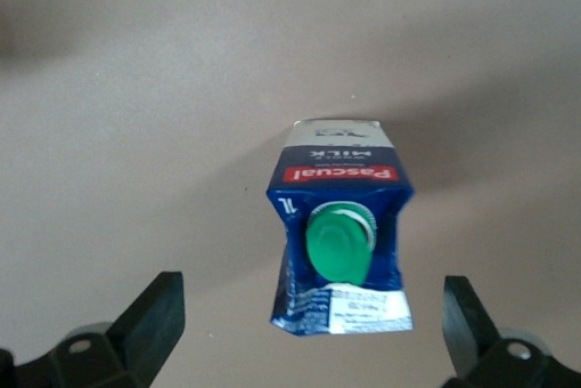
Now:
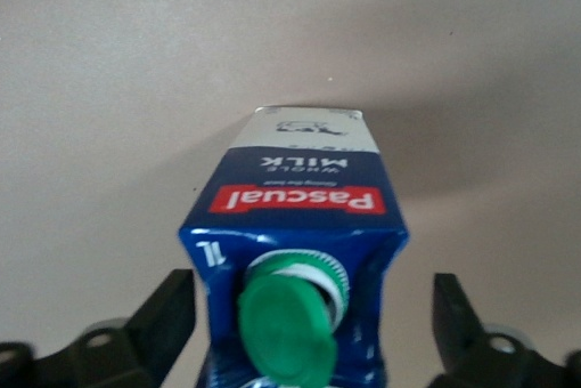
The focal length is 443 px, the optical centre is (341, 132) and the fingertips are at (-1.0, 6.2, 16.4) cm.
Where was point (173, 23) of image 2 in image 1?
[229, 57]
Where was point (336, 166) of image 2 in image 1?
[363, 155]
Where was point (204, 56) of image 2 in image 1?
[253, 82]
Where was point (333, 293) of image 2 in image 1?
[366, 227]
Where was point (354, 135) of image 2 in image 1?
[374, 136]
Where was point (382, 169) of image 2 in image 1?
[395, 156]
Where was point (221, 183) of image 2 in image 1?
[286, 166]
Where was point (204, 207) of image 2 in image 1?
[279, 178]
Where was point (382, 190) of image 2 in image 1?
[396, 167]
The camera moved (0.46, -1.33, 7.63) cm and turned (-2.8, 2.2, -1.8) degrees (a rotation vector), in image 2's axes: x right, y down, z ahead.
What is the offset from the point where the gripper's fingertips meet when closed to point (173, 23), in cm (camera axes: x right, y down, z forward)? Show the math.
In image 1: (229, 57)
Lens distortion: small
With the camera's turn undone = (229, 57) rotated by (2.8, -2.2, 1.8) degrees = (212, 30)
Parallax in x = 212 - 173 = 39 px
Pixels from centre = 212 - 341 = -129 px
Depth = (focal length * move right - pixels from centre * move ahead) / parallax = (443 * 0.46 - (-129) * 7.63) / 39 = (203.78 - (-984.27)) / 39 = 1188.05 / 39 = 30.5 cm
Right of the camera ≈ -11.7 cm
Down from the camera ≈ -7.6 cm
From the fingertips = (right, down, depth) - fingertips = (-11.7, -7.6, 30.5) - (-1.0, 6.2, 16.4) = (-10.7, -13.8, 14.1) cm
Would the fingertips close on that exact spot? no
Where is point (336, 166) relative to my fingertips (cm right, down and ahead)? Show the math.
In image 1: (363, 155)
Lens distortion: small
With the camera's turn undone = (363, 155) rotated by (2.8, -2.2, 1.8) degrees = (346, 134)
Parallax in y = 134 - 166 = -32 px
Pixels from centre = 134 - 132 = 2 px
Depth = (focal length * move down - pixels from centre * move ahead) / parallax = (443 * (-1.33) - 2 * 7.63) / (-32) = (-589.19 - 15.26) / (-32) = -604.45 / (-32) = 18.9 cm
Right of the camera = (x - centre x) * depth / focal length = (336 - 341) * 18.9 / 443 = -0.2 cm
Down from the camera = (y - centre y) * depth / focal length = (166 - 132) * 18.9 / 443 = 1.5 cm
From the fingertips = (right, down, depth) - fingertips = (-0.2, 1.5, 18.9) - (-1.0, 6.2, 16.4) = (0.8, -4.7, 2.5) cm
Would the fingertips close on that exact spot? no
